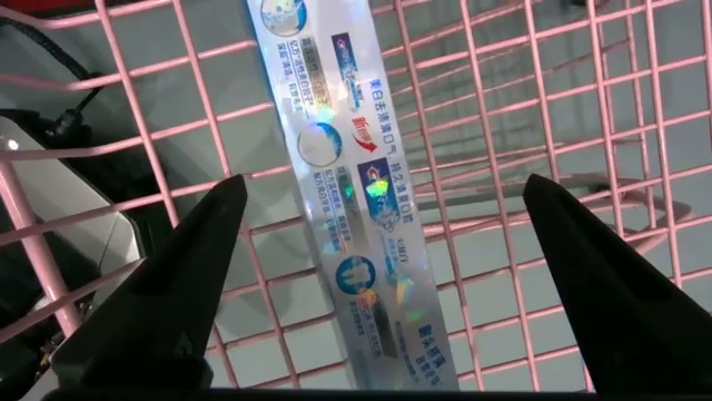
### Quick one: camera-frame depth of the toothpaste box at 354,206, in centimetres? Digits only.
10.7

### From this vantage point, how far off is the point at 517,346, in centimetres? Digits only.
80.5

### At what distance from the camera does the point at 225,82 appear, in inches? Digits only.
28.8

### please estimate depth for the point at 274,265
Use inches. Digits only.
31.6

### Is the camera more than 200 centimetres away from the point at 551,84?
no

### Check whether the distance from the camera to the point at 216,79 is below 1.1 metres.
yes

